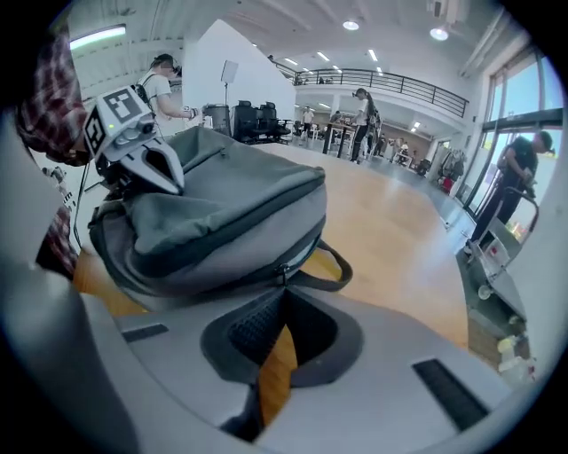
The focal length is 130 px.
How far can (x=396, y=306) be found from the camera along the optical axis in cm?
12.0

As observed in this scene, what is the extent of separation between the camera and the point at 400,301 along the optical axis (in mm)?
124

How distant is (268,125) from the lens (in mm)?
2837

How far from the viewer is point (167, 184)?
0.504 ft

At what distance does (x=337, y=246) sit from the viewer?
0.20 metres

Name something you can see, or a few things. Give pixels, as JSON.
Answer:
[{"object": "dark grey backpack", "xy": [214, 214]}, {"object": "cart", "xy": [495, 254]}, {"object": "carry handle", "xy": [328, 270]}]

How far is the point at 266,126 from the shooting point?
2.87 metres

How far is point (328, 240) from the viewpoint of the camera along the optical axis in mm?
205
